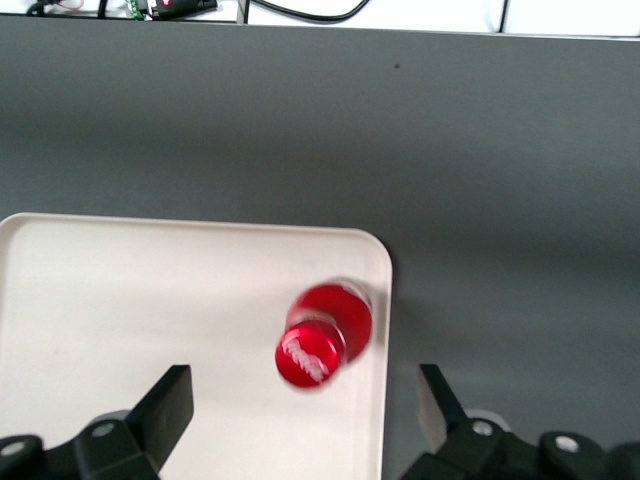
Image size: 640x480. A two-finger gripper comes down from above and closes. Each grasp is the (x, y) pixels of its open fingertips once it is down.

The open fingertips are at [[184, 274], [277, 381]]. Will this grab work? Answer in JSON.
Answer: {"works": false, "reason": "slips"}

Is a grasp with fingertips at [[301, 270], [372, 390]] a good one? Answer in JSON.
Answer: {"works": true}

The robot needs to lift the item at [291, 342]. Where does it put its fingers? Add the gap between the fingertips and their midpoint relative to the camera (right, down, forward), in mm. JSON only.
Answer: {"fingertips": [[277, 301], [368, 367]], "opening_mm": 61, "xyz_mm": [-1, 51, 210]}

